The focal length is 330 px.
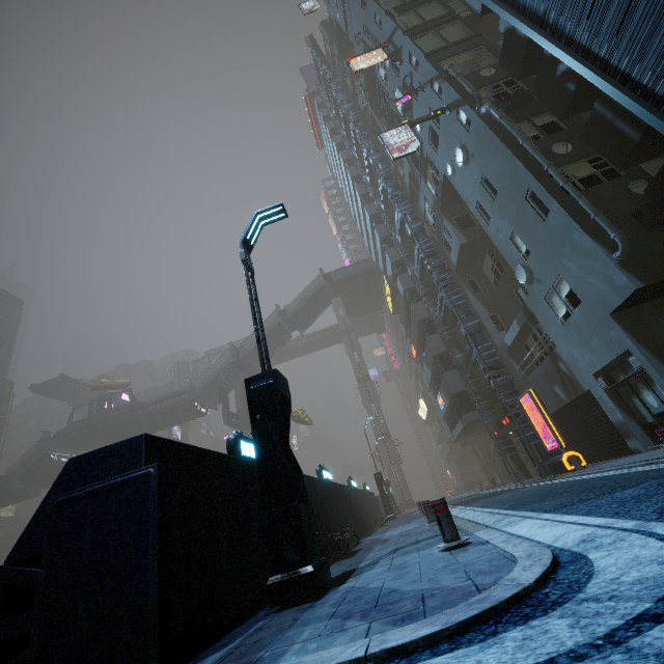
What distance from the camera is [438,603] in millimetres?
2408

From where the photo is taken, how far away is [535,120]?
13.3 metres

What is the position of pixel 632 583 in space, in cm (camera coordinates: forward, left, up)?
(176, -159, -133)

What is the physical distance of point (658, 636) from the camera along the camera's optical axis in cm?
125

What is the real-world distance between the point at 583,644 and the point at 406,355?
5434 cm

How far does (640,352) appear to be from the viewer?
32.8 ft

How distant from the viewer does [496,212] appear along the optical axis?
595 inches

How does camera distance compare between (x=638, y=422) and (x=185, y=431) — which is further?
(x=185, y=431)

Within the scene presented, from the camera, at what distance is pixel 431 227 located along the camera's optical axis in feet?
81.9

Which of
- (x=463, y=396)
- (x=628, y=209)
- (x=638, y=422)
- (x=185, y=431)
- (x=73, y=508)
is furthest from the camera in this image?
(x=185, y=431)

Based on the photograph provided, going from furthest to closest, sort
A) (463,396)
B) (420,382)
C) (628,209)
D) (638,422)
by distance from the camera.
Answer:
1. (420,382)
2. (463,396)
3. (638,422)
4. (628,209)

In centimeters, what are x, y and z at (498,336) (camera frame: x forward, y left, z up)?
(2028, -1017, -29)

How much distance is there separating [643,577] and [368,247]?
129ft

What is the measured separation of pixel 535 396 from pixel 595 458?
3807 mm

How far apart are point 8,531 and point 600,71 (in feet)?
365

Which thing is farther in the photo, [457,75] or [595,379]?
[457,75]

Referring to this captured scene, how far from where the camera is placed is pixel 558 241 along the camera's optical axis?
11.8m

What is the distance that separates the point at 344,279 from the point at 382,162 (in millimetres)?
16517

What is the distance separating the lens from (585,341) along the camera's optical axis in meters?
12.2

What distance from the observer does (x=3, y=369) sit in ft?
176

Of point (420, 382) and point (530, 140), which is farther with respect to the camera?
point (420, 382)

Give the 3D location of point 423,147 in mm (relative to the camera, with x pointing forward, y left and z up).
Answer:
(20781, -5747, 11527)

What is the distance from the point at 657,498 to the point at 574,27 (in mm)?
8952
